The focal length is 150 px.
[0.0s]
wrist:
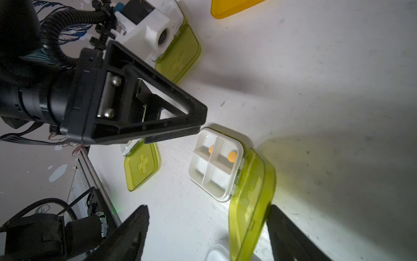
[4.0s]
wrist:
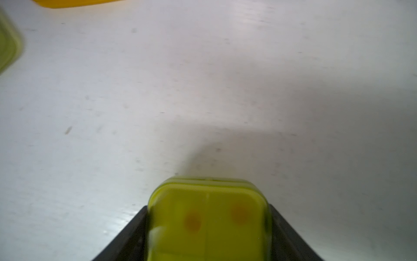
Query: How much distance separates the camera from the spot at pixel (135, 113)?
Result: approximately 13.2 cm
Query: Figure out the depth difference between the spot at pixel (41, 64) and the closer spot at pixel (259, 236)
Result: approximately 6.3 cm
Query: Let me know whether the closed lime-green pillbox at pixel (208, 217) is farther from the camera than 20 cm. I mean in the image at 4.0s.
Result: no
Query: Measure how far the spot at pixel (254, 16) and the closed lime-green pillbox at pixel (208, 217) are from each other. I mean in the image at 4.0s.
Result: approximately 16.4 cm
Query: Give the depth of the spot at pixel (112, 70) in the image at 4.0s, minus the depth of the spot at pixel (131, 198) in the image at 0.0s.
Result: -16.2 cm
